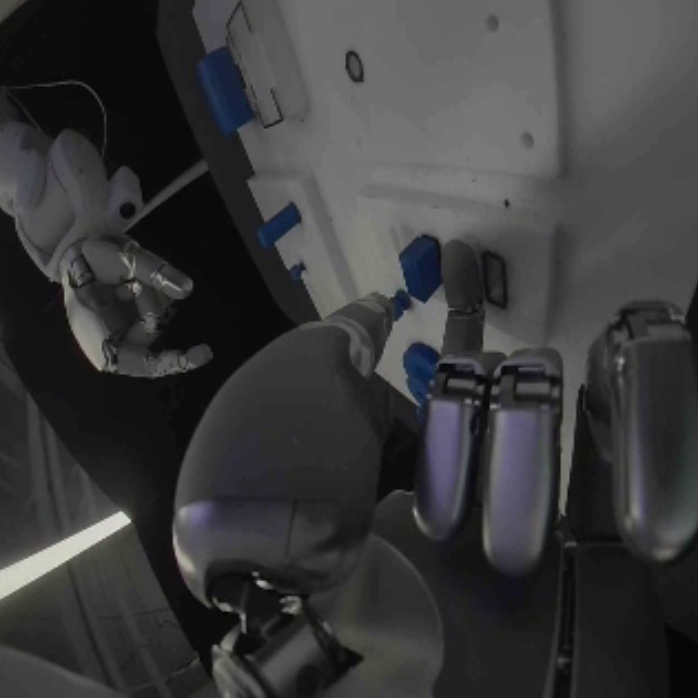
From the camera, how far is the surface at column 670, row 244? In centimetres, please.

Maybe 5.4 centimetres.

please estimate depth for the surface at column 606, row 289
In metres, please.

It's about 0.083 metres away.

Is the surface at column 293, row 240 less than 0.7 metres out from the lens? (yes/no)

yes

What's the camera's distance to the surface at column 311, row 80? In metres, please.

0.153 metres, roughly.

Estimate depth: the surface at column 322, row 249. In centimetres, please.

Looks like 25.0 centimetres.

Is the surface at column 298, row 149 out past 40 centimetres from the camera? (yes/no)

no

